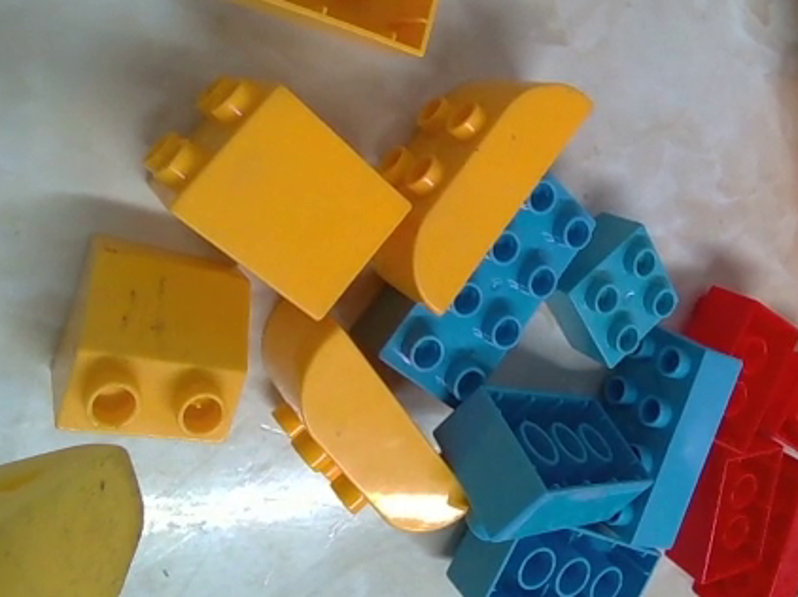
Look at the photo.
Let me know whether the long yellow lego at (x=341, y=418) exceeds 0.04 m in width.
no

Looking at this picture, how long is the long yellow lego at (x=341, y=418)? I need it in m.
About 0.062 m, I think.

closer to camera: the blue brick at (x=539, y=461) or the yellow brick at (x=152, y=352)?
That would be the yellow brick.

